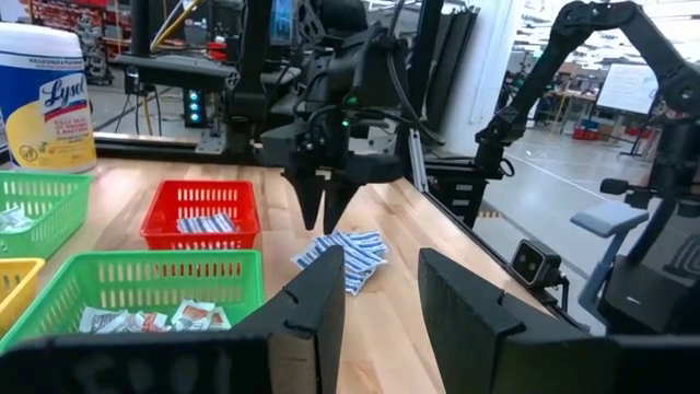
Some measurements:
Along the gripper's forward direction, how far do the fingertips have left to the blue-striped packet at column 217, row 223 in cm?
Answer: Approx. 30.1 cm.
how much do we shift the wrist sideways to center the fingers on the bandage packet at column 193, row 316
I need it in cm.
Answer: Left: 14.9 cm.
From the jaws, how far left or right is the blue-striped packet at column 217, row 223 in cm?
Answer: Left: 17.9 cm.
Along the approach direction, how far is the bandage packet at column 193, row 316 past the fingertips in cm?
Answer: Approx. 15.3 cm.
Along the gripper frame's vertical axis, how far is the bandage packet at column 193, row 316 from where the gripper points in cm?
Answer: Down: 14.2 cm.
